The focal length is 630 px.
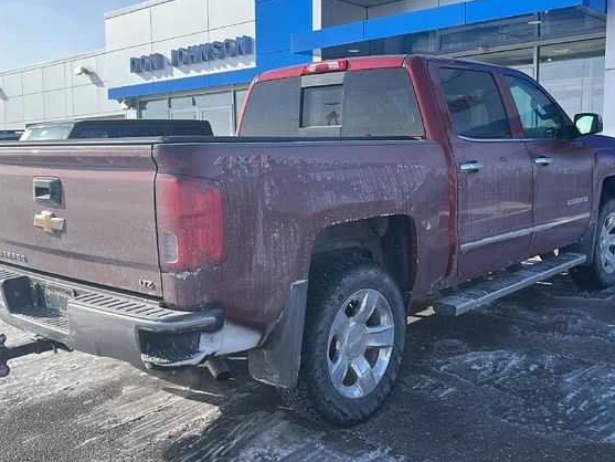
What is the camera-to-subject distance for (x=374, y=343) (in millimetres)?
3652

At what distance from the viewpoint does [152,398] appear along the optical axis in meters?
4.02

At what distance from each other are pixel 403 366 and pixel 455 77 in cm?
205

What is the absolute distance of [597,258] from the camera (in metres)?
6.30

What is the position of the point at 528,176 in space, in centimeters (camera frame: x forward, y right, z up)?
(482, 168, 42)

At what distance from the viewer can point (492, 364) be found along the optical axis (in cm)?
447

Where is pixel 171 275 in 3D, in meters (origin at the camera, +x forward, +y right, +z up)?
(2.77, -0.59, -0.20)

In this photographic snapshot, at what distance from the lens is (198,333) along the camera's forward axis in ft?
9.04

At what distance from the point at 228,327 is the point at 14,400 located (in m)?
1.98

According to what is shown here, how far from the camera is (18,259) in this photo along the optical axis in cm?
369

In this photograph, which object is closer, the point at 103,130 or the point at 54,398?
the point at 54,398

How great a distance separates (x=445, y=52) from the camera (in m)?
13.8

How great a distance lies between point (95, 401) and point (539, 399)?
2.75 metres

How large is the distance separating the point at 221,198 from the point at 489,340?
3.05 metres

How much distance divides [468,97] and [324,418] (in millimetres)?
2493

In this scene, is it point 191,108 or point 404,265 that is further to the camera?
point 191,108

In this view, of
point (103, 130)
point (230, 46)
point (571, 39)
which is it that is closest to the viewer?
point (103, 130)

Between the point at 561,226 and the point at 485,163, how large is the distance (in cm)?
151

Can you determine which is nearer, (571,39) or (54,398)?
(54,398)

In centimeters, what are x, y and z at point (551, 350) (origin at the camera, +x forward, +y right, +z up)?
(476, 183, -90)

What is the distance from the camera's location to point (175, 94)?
21489mm

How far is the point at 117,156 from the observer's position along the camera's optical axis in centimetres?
290

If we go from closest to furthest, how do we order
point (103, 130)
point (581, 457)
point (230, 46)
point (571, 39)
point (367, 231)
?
1. point (581, 457)
2. point (367, 231)
3. point (103, 130)
4. point (571, 39)
5. point (230, 46)
